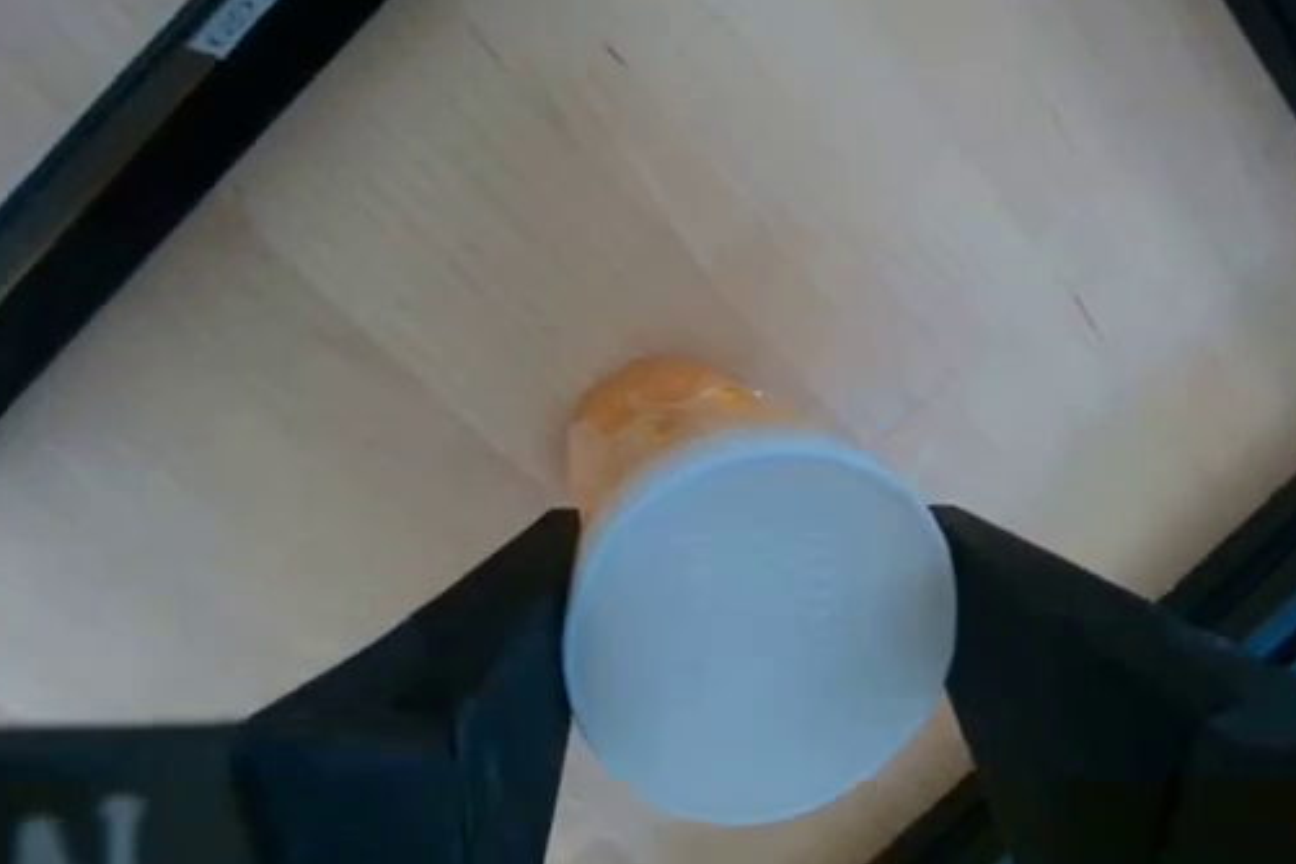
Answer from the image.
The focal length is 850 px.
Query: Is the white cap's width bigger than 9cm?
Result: No
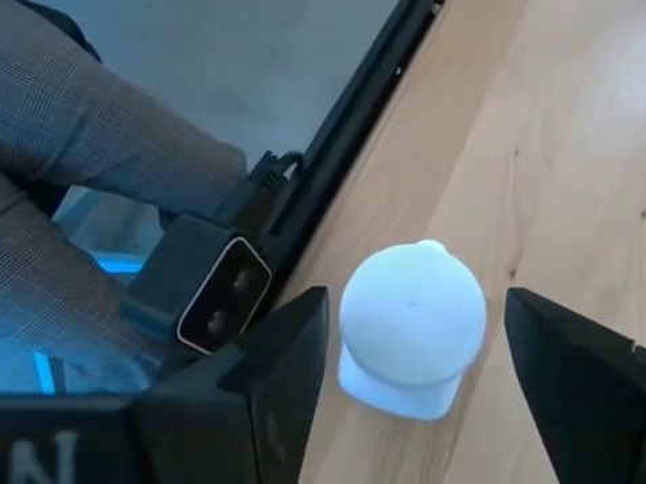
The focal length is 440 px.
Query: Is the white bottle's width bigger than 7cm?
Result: No
